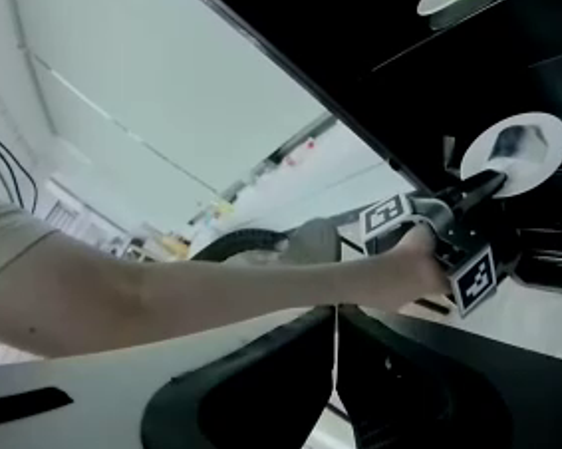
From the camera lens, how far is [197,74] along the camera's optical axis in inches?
51.18

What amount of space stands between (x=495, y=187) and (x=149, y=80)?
1.71 metres

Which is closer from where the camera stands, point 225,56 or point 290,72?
point 290,72

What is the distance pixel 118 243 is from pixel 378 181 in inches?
186.76

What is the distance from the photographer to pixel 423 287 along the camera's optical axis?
273 mm

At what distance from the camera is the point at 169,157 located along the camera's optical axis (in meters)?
2.21

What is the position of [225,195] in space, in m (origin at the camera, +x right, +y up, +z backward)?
(-0.446, 0.222, -2.414)

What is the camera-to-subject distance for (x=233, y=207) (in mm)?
2276

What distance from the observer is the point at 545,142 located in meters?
0.29

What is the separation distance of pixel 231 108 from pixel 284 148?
0.35m

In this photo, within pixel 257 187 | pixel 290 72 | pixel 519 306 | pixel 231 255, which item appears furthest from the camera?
pixel 257 187

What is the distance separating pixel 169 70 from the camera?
4.438ft

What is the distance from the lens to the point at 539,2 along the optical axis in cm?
26.0

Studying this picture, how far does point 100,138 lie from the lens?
8.311ft

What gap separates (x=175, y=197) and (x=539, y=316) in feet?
9.53

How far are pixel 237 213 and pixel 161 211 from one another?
5.731 feet

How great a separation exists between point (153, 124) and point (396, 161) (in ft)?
6.13

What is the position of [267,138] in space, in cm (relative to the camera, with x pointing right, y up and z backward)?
(-7.9, 44.4, -152.2)

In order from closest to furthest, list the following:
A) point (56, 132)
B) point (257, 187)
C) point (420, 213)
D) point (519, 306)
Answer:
1. point (420, 213)
2. point (519, 306)
3. point (257, 187)
4. point (56, 132)

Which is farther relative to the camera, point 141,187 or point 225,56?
point 141,187

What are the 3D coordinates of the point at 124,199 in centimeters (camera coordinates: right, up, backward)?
(-207.9, 27.0, -386.9)

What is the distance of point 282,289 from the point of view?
0.859 ft
